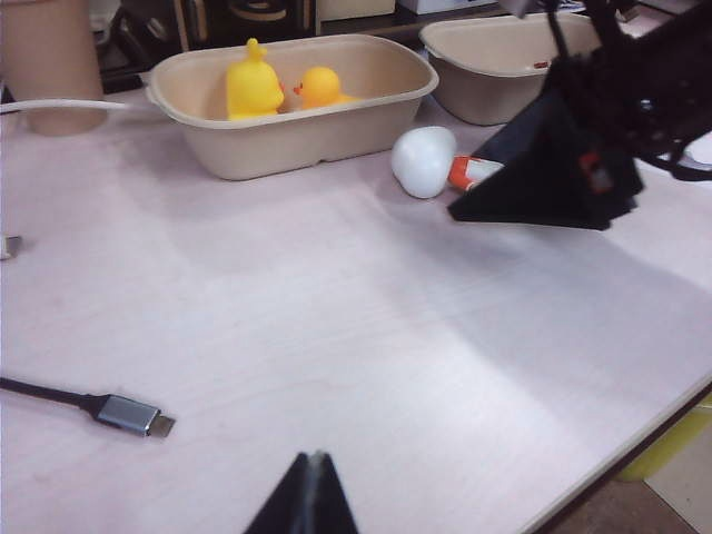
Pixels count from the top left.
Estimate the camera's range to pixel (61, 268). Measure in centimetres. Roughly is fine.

26 cm or so.

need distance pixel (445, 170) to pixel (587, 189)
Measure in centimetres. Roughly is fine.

Roughly 9 cm.

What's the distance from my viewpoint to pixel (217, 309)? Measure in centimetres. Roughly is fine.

25 cm.

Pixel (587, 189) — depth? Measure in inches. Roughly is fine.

9 in from the camera.

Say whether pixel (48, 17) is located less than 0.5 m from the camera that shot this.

yes

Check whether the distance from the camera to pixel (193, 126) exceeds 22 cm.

yes

